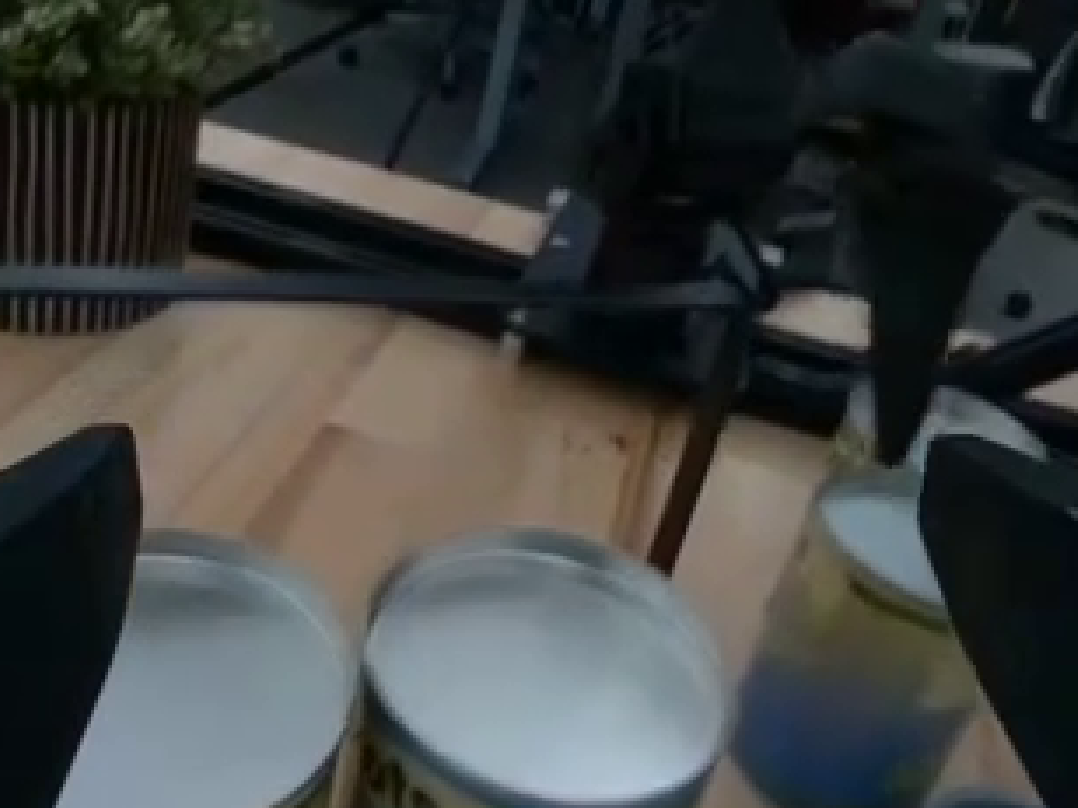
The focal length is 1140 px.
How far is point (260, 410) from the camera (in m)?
0.51
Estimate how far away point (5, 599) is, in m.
0.08
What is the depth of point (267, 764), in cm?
17.6
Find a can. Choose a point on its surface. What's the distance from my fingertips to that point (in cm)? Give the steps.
Where the fingertips would meet: at (557, 494), depth ≈ 11.0 cm
Can: at (551, 694), depth ≈ 20.0 cm
Forward = object depth - fingertip depth = 20.0 - 11.0 = 9.0 cm
Right of the fingertips ≈ 0.7 cm
Down from the fingertips ≈ 5.1 cm
Total distance = √(forward² + right² + down²) = √(9.0² + 0.7² + 5.1²) = 10.4 cm
